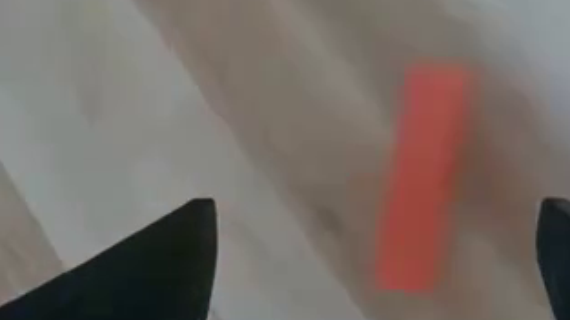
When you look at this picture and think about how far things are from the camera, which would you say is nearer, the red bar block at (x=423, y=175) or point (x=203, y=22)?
The red bar block at (x=423, y=175)

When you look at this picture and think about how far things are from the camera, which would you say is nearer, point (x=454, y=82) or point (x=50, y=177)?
Point (x=454, y=82)

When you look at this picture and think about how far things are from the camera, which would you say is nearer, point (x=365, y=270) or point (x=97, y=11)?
Point (x=365, y=270)

